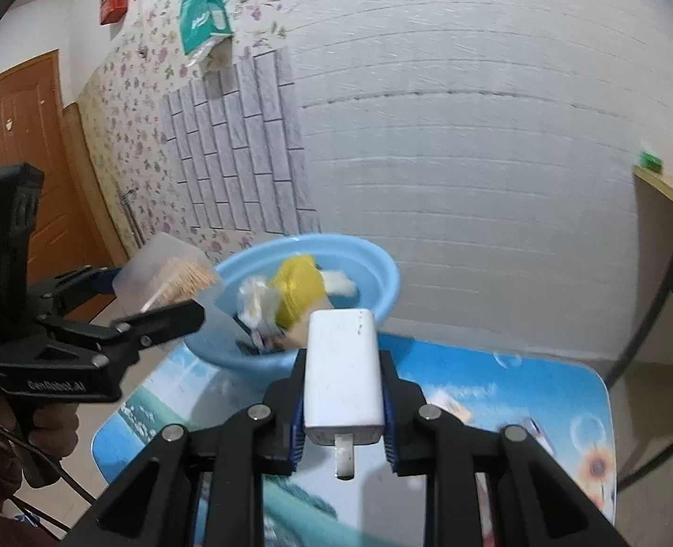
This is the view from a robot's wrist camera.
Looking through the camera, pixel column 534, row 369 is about 10.1 in away.
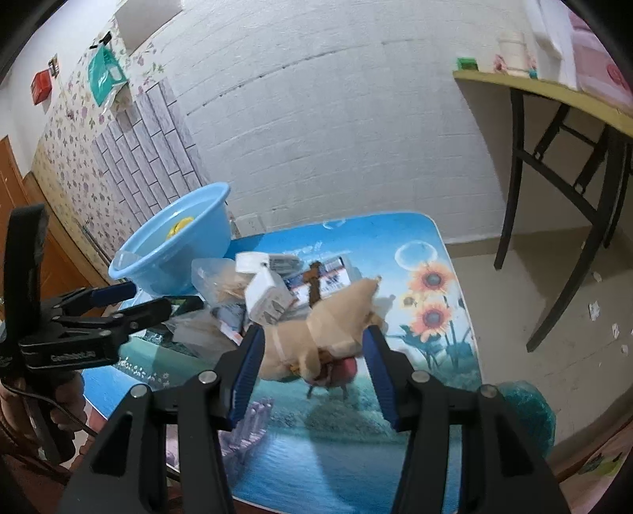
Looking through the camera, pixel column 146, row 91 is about 21.6 in away.
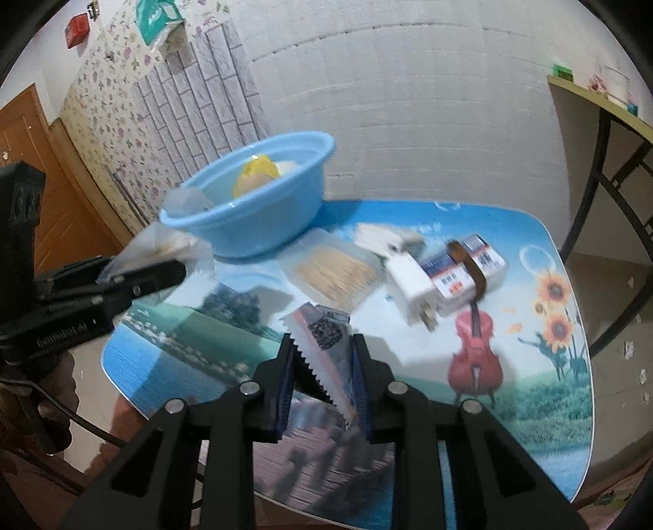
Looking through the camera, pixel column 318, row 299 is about 9.0 in away.
